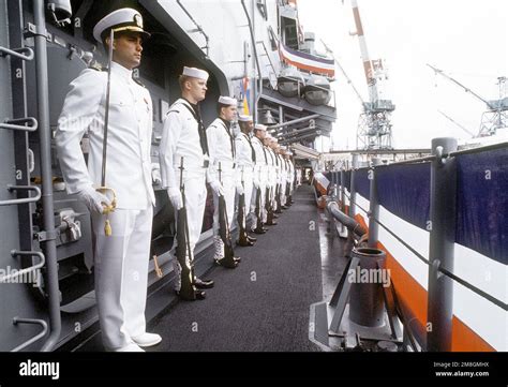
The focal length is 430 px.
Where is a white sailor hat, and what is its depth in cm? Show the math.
Pixel: (120, 24)
Edges: (93, 28), (142, 19)
Size in the image = sqrt((142 - 93)^2 + (28 - 19)^2) = 50 px
Real size ≈ 28.4 cm
Distance from the camera = focal length * real size / size in the image = 430 * 28.4 / 50 = 244.2 cm
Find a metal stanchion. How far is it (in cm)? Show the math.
Pixel: (442, 247)
Edges: (439, 350), (444, 137)
Size in the image = sqrt((444 - 439)^2 + (350 - 137)^2) = 213 px
Real size ≈ 98.0 cm
Distance from the camera = focal length * real size / size in the image = 430 * 98.0 / 213 = 197.8 cm
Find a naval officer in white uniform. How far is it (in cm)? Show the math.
Pixel: (119, 176)
Edges: (109, 15), (122, 350)
Size in the image = sqrt((122 - 109)^2 + (350 - 15)^2) = 335 px
Real size ≈ 191.4 cm
Distance from the camera = focal length * real size / size in the image = 430 * 191.4 / 335 = 245.7 cm
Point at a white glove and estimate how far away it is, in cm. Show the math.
Pixel: (93, 199)
Edges: (79, 191), (107, 206)
Size in the image = sqrt((107 - 79)^2 + (206 - 191)^2) = 32 px
Real size ≈ 16.5 cm
Distance from the camera = focal length * real size / size in the image = 430 * 16.5 / 32 = 221.7 cm
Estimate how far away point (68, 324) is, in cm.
272.7
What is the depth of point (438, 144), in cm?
202.1
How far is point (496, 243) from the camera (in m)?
1.624
